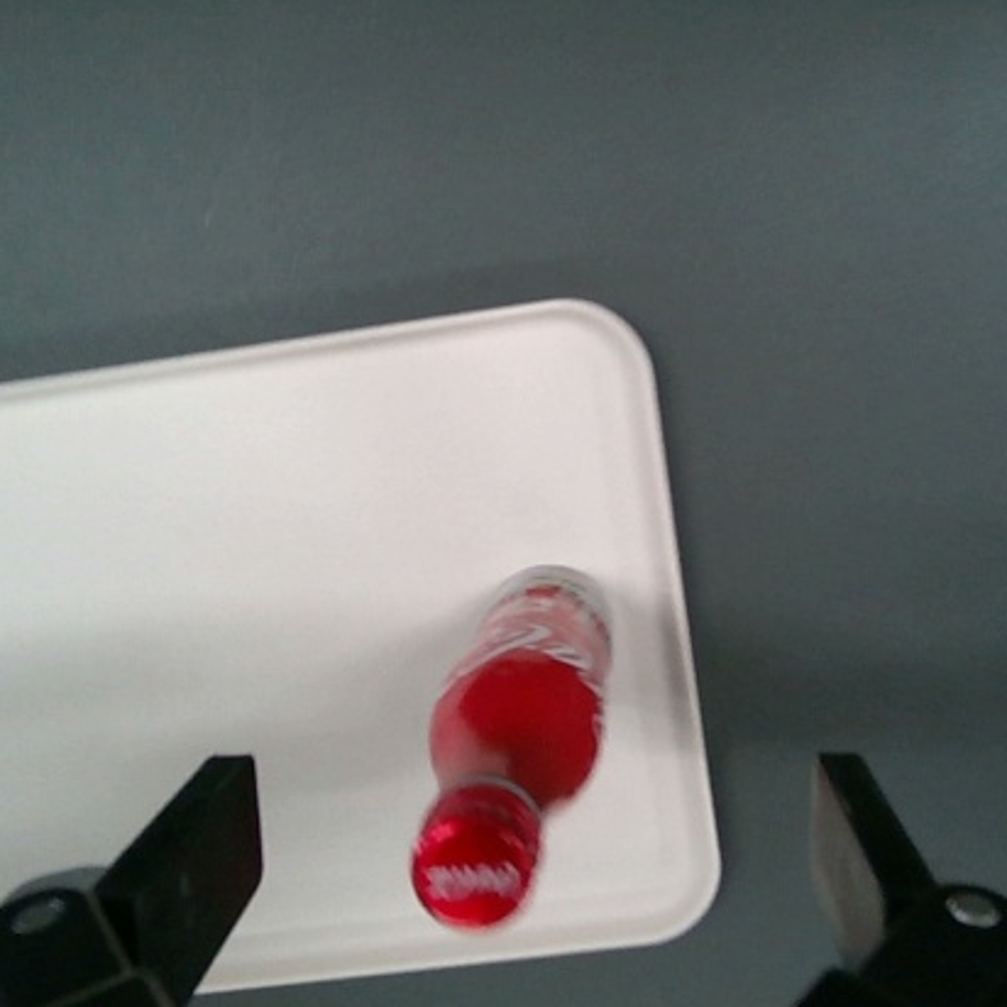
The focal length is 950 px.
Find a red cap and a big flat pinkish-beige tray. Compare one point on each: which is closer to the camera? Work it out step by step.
Red cap: at (475, 856), depth ≈ 19.5 cm
Big flat pinkish-beige tray: at (162, 644), depth ≈ 37.3 cm
Comparison: 19.5 < 37.3
Answer: red cap
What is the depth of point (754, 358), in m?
0.358
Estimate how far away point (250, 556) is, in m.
0.368
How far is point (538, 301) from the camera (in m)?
0.357
